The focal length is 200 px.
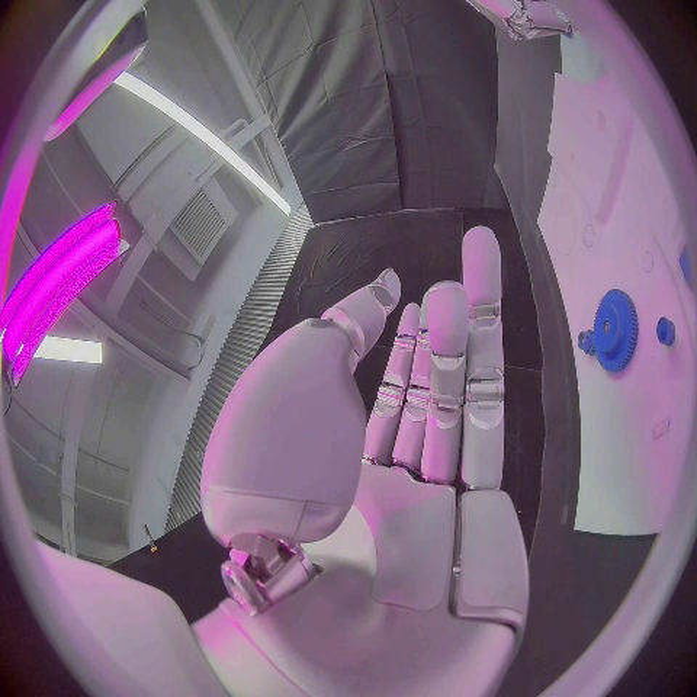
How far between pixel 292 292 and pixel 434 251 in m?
0.873

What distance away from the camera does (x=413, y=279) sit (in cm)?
92.8

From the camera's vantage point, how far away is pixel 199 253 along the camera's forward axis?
62.05 inches

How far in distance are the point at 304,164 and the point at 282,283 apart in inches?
27.97

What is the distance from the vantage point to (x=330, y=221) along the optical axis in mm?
1351

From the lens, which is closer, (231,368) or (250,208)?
(231,368)

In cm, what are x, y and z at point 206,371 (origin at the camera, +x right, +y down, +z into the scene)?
(-130.9, 14.9, 149.5)

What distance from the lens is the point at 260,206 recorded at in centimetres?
206.7

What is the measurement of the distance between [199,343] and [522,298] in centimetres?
239.1

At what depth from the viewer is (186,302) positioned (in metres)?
1.546

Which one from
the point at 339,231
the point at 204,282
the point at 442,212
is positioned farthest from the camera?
the point at 204,282

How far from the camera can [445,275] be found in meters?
0.862

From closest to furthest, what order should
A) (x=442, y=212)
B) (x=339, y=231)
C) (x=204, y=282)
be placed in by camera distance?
(x=442, y=212) → (x=339, y=231) → (x=204, y=282)

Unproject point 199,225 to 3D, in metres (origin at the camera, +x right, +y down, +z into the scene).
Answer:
(-1.536, -1.008, 1.489)

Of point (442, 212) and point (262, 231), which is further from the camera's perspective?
point (262, 231)

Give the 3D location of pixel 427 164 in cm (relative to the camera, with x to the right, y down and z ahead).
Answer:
(42.7, -83.8, 87.9)

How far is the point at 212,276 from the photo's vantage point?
169.2cm

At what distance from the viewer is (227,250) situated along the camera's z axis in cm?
178.8

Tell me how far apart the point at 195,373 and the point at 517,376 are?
227.0cm

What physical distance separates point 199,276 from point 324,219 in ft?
4.659

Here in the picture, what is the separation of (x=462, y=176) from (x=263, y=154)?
8.280 feet

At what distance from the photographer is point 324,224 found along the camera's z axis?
4.493 feet
